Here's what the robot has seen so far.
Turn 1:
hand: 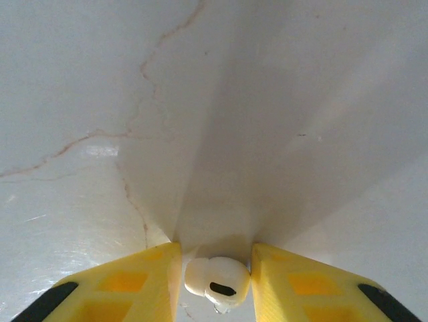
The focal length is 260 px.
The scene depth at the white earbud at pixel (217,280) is 0.09 metres.
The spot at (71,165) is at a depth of 0.07 metres.
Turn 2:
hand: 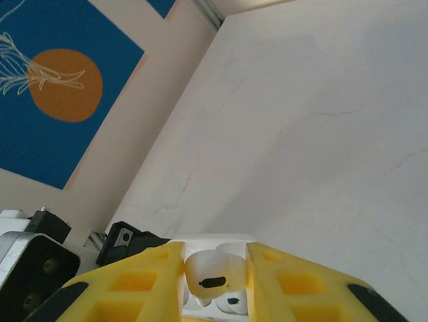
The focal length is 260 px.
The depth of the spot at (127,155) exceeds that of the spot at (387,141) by 0.38 metres.
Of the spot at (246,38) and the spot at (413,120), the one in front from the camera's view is the spot at (413,120).
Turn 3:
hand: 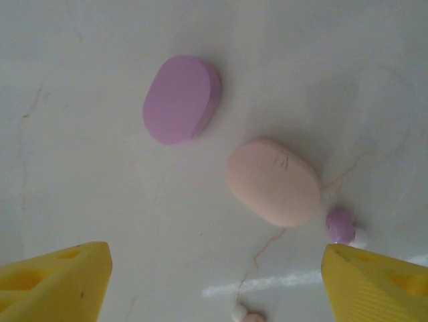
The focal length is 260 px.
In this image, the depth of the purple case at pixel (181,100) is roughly 0.16 metres.
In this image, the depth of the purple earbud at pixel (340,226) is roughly 0.16 metres.
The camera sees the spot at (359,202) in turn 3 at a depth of 0.16 metres.
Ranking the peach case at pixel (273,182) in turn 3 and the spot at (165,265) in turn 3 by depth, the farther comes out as the spot at (165,265) in turn 3.
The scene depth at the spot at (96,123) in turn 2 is 0.66 metres.
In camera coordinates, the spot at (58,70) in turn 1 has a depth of 0.06 metres.
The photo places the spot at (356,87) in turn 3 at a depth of 0.15 metres.
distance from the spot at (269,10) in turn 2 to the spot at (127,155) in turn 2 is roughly 0.53 metres
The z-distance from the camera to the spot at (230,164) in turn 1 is 0.07 metres.
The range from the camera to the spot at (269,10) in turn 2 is 0.66 metres.
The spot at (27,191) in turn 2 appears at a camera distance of 0.59 metres.
